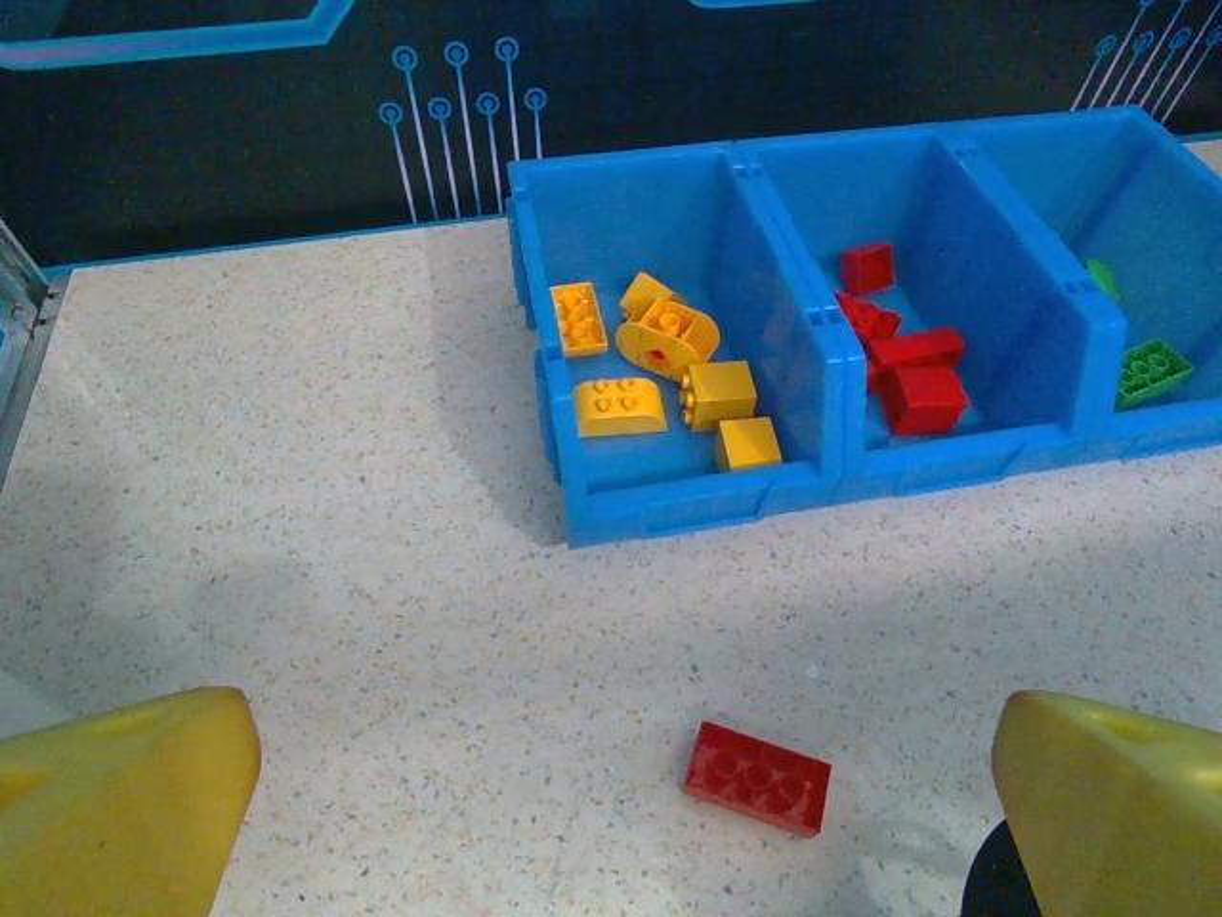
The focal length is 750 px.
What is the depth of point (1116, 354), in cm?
40.4
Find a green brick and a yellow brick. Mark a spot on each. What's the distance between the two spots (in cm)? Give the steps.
Green brick: at (1152, 371), depth ~ 50.2 cm
Yellow brick: at (749, 444), depth ~ 44.4 cm
Difference across the image ~ 29.1 cm
Depth difference = 50.2 - 44.4 = 5.8 cm
Total distance = sqrt(difference across the image**2 + depth difference**2) = sqrt(29.1**2 + 5.8**2) = 29.7 cm
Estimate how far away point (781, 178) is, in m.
0.503
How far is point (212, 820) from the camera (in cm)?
8.5
